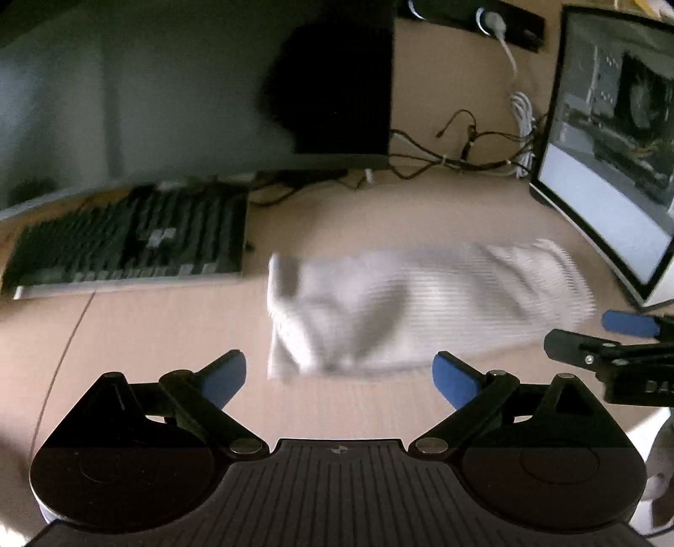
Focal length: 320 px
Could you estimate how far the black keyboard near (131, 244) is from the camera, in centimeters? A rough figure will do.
33 cm

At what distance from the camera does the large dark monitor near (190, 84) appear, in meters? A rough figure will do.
0.29 m

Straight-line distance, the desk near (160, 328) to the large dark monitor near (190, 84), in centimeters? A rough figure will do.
28 cm

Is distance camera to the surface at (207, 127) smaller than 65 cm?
Yes

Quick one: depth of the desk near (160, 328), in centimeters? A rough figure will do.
27 cm

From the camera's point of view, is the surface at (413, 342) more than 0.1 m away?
Yes

